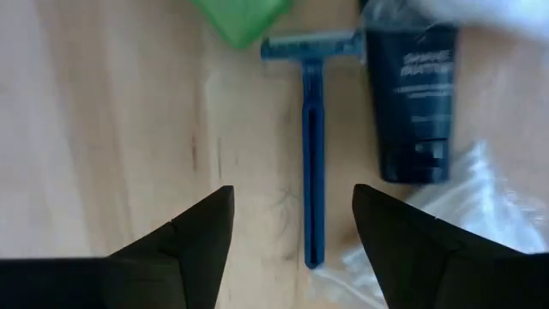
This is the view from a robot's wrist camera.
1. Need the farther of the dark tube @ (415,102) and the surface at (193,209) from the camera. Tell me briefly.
The dark tube @ (415,102) sits farther back.
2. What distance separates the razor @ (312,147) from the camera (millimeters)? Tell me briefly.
Roughly 131 millimetres from the viewpoint.
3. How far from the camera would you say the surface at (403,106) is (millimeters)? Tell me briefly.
The depth is 116 millimetres.
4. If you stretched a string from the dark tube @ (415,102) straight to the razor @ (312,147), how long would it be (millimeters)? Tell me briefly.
Close to 47 millimetres.
